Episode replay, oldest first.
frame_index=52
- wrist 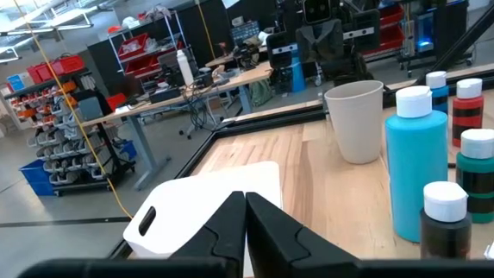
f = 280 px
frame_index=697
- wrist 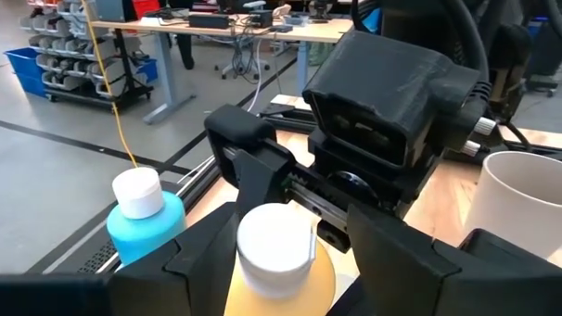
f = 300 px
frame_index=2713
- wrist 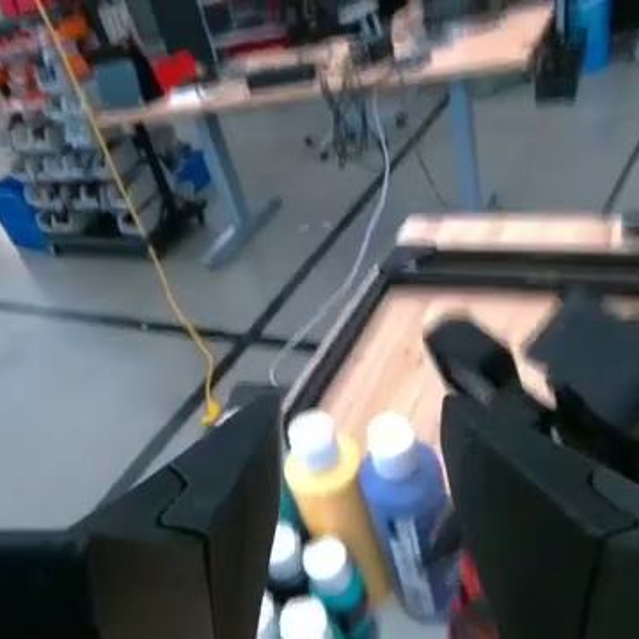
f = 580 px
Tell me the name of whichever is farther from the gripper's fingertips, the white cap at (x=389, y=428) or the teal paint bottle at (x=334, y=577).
The teal paint bottle

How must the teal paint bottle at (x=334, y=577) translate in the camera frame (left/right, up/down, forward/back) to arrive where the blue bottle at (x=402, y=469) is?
Right: 38 millimetres, up: 66 millimetres, back: 10 millimetres

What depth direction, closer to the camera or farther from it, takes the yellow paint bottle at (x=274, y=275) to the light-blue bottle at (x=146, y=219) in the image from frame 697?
Farther

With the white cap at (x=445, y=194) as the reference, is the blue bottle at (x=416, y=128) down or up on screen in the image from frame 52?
Up

